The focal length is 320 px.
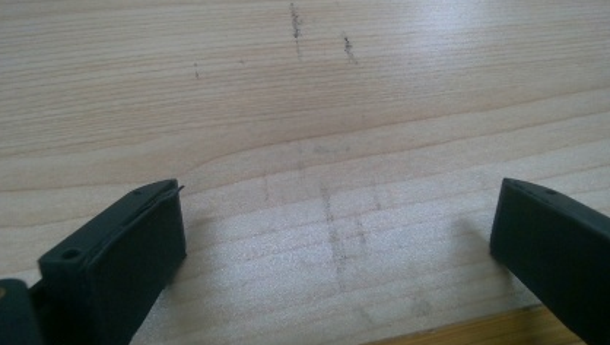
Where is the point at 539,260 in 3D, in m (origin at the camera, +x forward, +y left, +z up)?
(0.074, -0.055, -0.021)

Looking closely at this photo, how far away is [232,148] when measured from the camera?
118 millimetres

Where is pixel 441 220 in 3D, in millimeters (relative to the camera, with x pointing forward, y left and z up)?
(107, -46, -16)

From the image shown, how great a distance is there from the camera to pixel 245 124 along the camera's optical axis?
12.2 centimetres

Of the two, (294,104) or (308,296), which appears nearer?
(308,296)

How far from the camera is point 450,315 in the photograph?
0.310 feet

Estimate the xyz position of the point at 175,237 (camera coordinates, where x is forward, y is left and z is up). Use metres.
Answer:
(0.081, 0.033, -0.017)

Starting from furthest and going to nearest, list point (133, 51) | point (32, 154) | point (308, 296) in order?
point (133, 51)
point (32, 154)
point (308, 296)

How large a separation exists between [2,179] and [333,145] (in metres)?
0.12

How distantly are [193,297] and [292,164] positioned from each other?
0.178 feet

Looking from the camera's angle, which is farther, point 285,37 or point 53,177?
point 285,37

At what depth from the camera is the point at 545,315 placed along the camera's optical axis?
0.09 m

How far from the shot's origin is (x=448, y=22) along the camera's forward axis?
144 mm

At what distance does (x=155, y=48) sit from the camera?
0.14m

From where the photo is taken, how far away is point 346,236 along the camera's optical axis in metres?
0.10

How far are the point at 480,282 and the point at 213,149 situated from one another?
0.330 feet

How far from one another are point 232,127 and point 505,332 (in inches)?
4.38

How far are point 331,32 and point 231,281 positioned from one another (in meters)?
0.11

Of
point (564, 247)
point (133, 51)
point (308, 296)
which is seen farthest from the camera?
point (133, 51)

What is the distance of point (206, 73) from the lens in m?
0.13

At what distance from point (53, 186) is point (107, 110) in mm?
34

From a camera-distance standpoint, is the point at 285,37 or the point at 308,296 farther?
the point at 285,37

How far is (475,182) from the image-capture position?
0.11 metres
